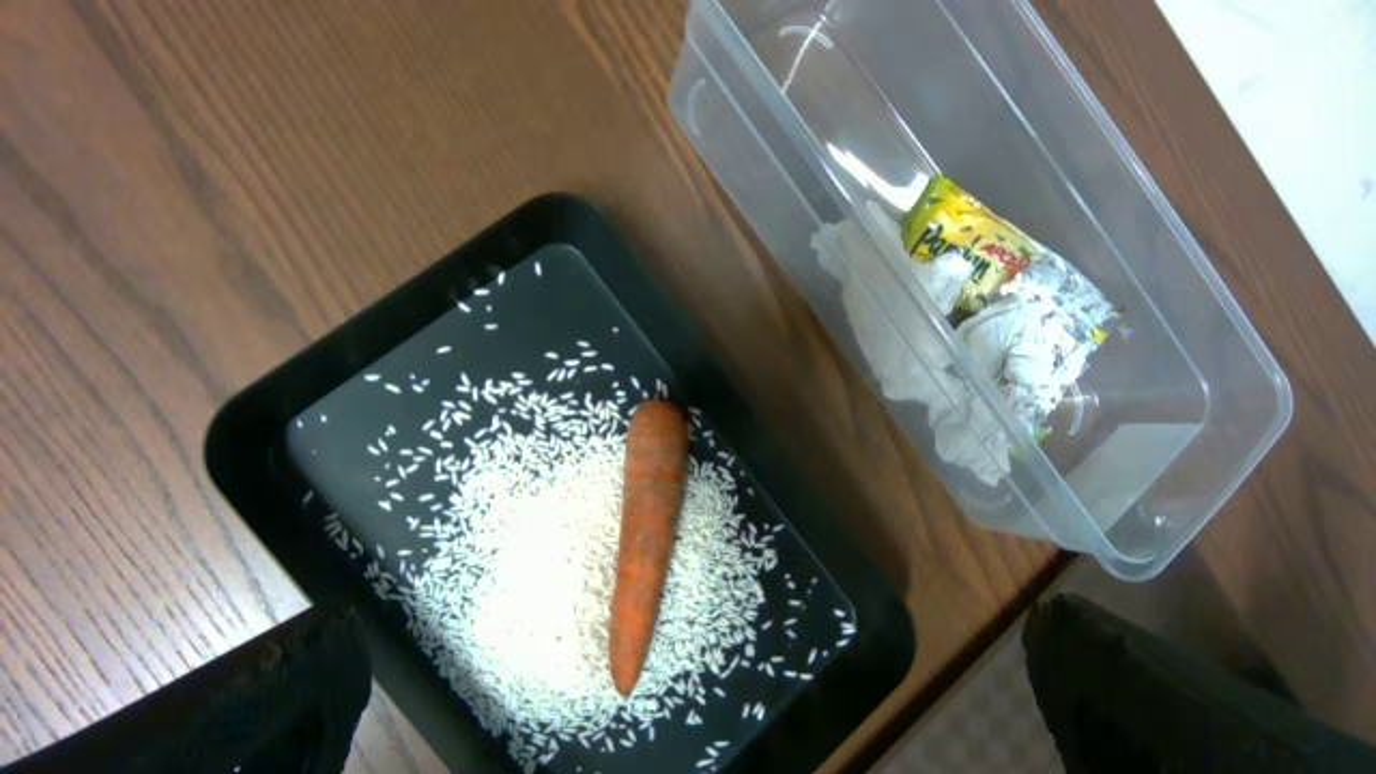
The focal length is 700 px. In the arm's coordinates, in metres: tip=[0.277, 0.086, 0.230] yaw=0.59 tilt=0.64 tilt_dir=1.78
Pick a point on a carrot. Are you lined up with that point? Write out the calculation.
Carrot: at (656, 439)
Spot straight below the gripper: (554, 524)
Offset right in the image ≈ 0.042 m
Offset up in the image ≈ 0.038 m
Image right, in the arm's axes = (cos(yaw), sin(yaw)) = (cos(0.59), sin(0.59)) = (0.831, 0.556)
Image up, in the arm's axes = (-sin(yaw), cos(yaw)) = (-0.556, 0.831)
Move = offset right · image right + offset up · image up = 0.042 · (0.831, 0.556) + 0.038 · (-0.556, 0.831) = (0.014, 0.055) m
Goal = tip + move = (0.277, 0.086) + (0.014, 0.055) = (0.291, 0.141) m
Length of the move = √(0.014² + 0.055²) = 0.057 m
Lined up (within 0.02 m)? 0.057 ≥ 0.02, so no
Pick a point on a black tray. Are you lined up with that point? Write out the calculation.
Black tray: at (284, 454)
Spot straight below the gripper: (554, 524)
Offset right in the image ≈ -0.114 m
Offset up in the image ≈ 0.029 m
Image right, in the arm's axes = (cos(yaw), sin(yaw)) = (cos(0.59), sin(0.59)) = (0.831, 0.556)
Image up, in the arm's axes = (-sin(yaw), cos(yaw)) = (-0.556, 0.831)
Move = offset right · image right + offset up · image up = -0.114 · (0.831, 0.556) + 0.029 · (-0.556, 0.831) = (-0.111, -0.039) m
Goal = tip + move = (0.277, 0.086) + (-0.111, -0.039) = (0.166, 0.047) m
Length of the move = √((-0.111)² + (-0.039)²) = 0.118 m
Lined up (within 0.02 m)? 0.118 ≥ 0.02, so no
